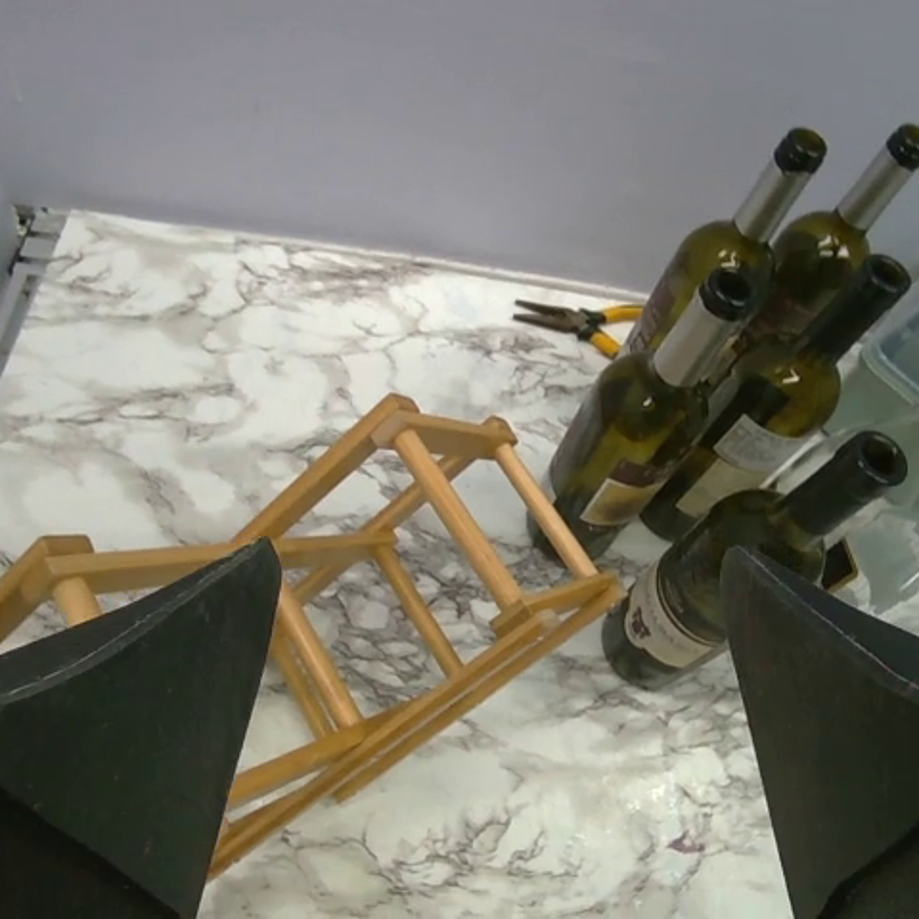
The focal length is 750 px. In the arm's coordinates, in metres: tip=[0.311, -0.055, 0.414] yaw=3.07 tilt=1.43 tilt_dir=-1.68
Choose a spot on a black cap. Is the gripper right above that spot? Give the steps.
Black cap: at (801, 152)
Going straight down, the gripper lands at: (361, 815)
Gap right in the picture ≈ 0.200 m
Gap up in the picture ≈ 0.337 m
Picture right, in the arm's axes = (cos(yaw), sin(yaw)) = (cos(3.07), sin(3.07)) = (-0.997, 0.072)
Picture up, in the arm's axes = (-sin(yaw), cos(yaw)) = (-0.072, -0.997)
Move = gap right * picture right + gap up * picture up = 0.200 * (-0.997, 0.072) + 0.337 * (-0.072, -0.997) = (-0.224, -0.322) m
New position = tip + move = (0.311, -0.055) + (-0.224, -0.322) = (0.087, -0.377) m
Length of the move = sqrt((-0.224)^2 + (-0.322)^2) = 0.392 m
Lined up (within 0.02 m)? 0.392 >= 0.02, so no
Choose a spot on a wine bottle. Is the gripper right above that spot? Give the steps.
Wine bottle: at (738, 240)
Going straight down, the gripper lands at: (361, 815)
Gap right in the picture ≈ 0.197 m
Gap up in the picture ≈ 0.340 m
Picture right, in the arm's axes = (cos(yaw), sin(yaw)) = (cos(3.07), sin(3.07)) = (-0.997, 0.072)
Picture up, in the arm's axes = (-sin(yaw), cos(yaw)) = (-0.072, -0.997)
Move = gap right * picture right + gap up * picture up = 0.197 * (-0.997, 0.072) + 0.340 * (-0.072, -0.997) = (-0.221, -0.325) m
New position = tip + move = (0.311, -0.055) + (-0.221, -0.325) = (0.090, -0.380) m
Length of the move = sqrt((-0.221)^2 + (-0.325)^2) = 0.393 m
Lined up (within 0.02 m)? 0.393 >= 0.02, so no
